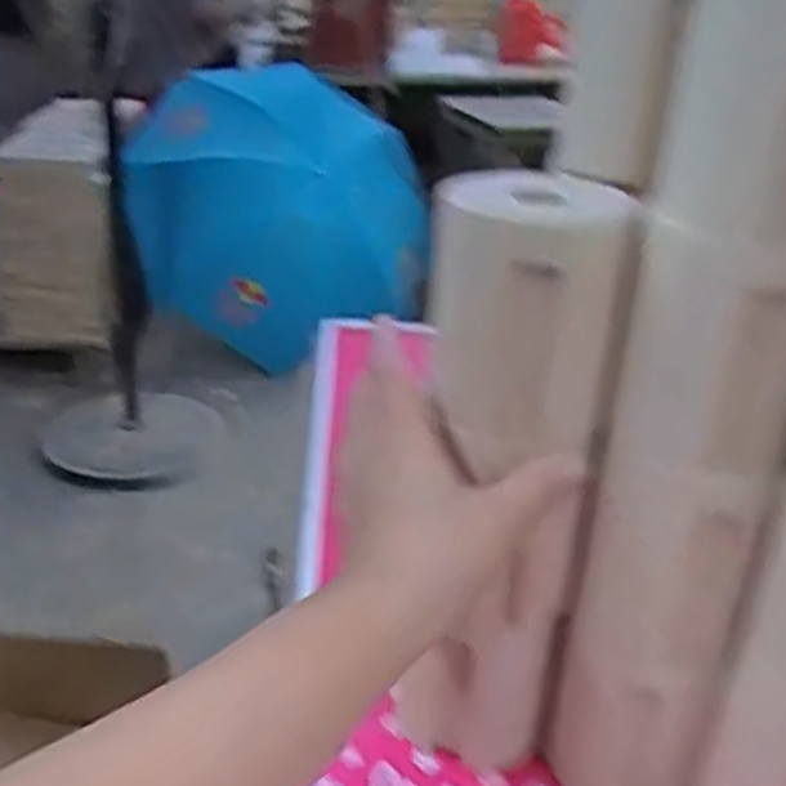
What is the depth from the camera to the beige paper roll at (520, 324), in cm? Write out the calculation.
Edges: (513, 169), (491, 481)
Physical span across the line of sight ≈ 14.1 cm
Span in pixels = √((513 - 491)² + (481 - 169)²) = 313 px
Focal length ≈ 1030 px
Depth = focal length · physical span / span in pixels = 1030 · 14.1 / 313 = 46.4 cm
